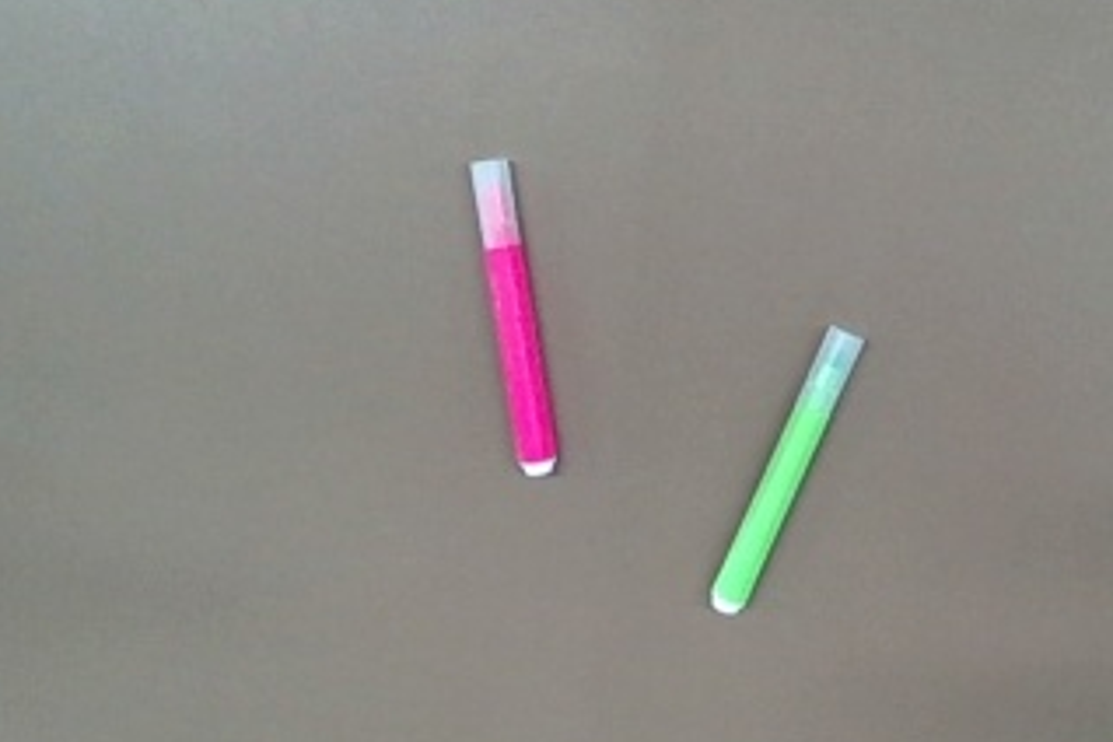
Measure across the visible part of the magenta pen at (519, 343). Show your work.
Real size ≈ 13.2 cm
Opposite edges: (489, 159), (541, 473)
Size in the image = √((541 - 489)² + (473 - 159)²) = 318 px
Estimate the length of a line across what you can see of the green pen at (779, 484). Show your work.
Real size ≈ 13.5 cm
Opposite edges: (721, 613), (850, 330)
Size in the image = √((850 - 721)² + (613 - 330)²) = 311 px
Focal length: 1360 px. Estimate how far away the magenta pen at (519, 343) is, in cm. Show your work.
Distance = focal length · real size / size in the image = 1360 · 13.2 / 318 = 56.5 cm
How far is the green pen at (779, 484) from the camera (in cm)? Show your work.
Distance = focal length · real size / size in the image = 1360 · 13.5 / 311 = 59.0 cm
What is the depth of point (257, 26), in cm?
55.3
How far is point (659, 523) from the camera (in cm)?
59.2
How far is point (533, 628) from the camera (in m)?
0.604
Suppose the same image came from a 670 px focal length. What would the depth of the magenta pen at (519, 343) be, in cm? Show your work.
Distance = focal length · real size / size in the image = 670 · 13.2 / 318 = 27.8 cm
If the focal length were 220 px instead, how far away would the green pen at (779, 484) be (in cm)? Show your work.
Distance = focal length · real size / size in the image = 220 · 13.5 / 311 = 9.5 cm
